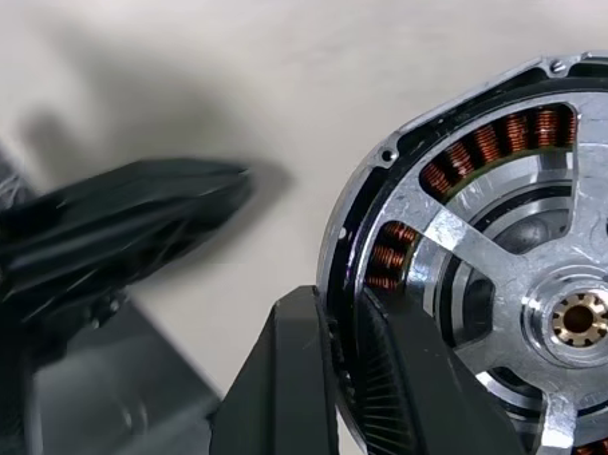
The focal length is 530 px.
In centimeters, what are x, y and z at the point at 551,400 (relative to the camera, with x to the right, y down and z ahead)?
(4.1, 2.9, 8.9)

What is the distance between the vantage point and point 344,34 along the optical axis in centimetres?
17.1

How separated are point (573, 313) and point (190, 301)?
111mm

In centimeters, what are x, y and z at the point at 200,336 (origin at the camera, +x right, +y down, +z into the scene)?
(-3.2, 3.4, 16.2)

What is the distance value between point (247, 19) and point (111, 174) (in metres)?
0.08

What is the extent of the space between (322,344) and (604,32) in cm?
13.4

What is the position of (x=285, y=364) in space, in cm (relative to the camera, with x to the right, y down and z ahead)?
(-0.2, 1.8, 7.0)

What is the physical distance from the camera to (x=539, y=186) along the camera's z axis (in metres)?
0.09

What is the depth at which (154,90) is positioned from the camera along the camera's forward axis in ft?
0.61

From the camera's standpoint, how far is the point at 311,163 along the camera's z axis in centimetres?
16.5

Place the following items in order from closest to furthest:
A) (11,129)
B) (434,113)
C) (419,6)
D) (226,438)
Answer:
(226,438)
(434,113)
(419,6)
(11,129)

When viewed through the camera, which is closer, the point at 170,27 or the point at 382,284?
the point at 382,284

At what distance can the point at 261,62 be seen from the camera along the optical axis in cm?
17.6

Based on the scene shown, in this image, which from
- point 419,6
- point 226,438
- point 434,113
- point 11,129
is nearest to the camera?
point 226,438

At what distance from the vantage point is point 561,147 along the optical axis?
91mm

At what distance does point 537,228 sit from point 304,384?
5.1 cm

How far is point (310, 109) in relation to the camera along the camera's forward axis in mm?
169

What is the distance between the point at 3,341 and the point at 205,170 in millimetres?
69

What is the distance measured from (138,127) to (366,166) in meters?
0.12

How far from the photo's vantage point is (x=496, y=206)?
0.09 m

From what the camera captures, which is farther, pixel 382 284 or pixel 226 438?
pixel 382 284

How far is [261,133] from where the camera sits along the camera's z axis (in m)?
0.17
